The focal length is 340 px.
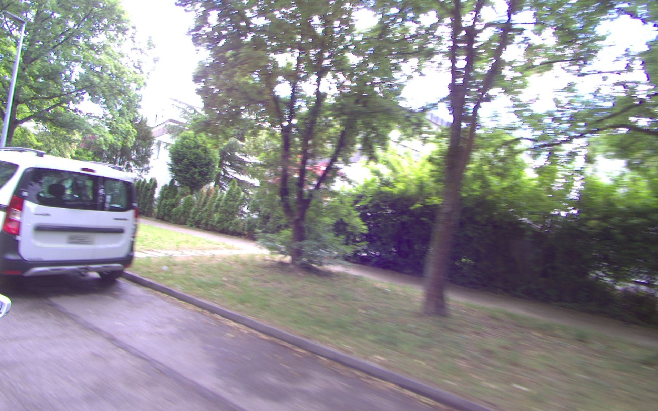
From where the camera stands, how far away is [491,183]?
31.7 ft

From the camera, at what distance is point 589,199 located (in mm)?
8464

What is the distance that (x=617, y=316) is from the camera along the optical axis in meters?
7.90

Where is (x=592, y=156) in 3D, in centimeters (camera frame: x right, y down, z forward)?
(600, -107, 776)

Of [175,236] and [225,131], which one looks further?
[175,236]

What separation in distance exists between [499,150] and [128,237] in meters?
8.14

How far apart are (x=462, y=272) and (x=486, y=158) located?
3642mm

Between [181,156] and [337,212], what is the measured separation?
11.2m

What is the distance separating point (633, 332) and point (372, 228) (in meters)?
7.15

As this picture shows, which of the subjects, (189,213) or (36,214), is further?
(189,213)

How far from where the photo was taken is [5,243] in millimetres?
4016

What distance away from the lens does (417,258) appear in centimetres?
1065

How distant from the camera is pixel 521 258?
982cm

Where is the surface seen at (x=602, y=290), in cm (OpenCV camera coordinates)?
(688, 205, 847)

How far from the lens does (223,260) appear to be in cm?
770

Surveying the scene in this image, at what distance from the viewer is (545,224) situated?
8.62 metres

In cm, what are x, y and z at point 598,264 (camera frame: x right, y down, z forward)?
(648, 137, 812)

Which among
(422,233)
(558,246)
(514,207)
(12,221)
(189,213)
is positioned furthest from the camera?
(189,213)

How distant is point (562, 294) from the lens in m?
8.66

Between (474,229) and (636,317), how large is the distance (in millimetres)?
3963

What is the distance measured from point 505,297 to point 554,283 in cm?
134

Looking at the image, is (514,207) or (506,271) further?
(506,271)

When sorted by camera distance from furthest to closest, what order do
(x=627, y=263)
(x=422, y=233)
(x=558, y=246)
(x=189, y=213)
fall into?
(x=189, y=213), (x=422, y=233), (x=558, y=246), (x=627, y=263)
